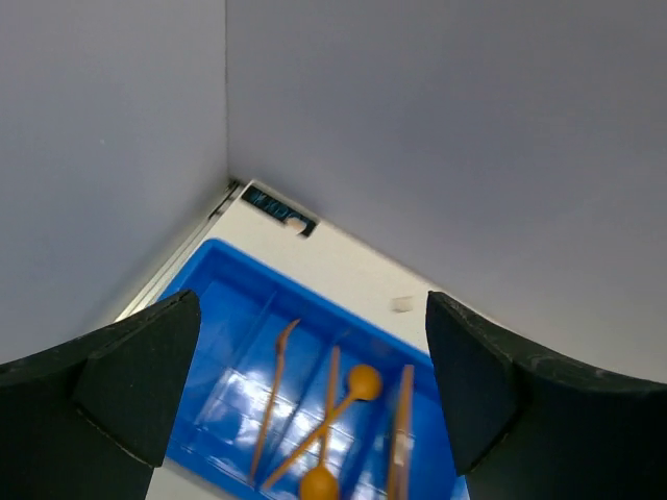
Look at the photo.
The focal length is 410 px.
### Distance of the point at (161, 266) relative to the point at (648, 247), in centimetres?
~53.2 centimetres

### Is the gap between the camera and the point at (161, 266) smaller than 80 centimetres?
yep

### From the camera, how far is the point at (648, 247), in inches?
~14.1 inches

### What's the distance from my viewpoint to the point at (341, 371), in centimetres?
~48.0 centimetres

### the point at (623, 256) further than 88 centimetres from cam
nope

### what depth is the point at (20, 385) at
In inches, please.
~2.5 inches

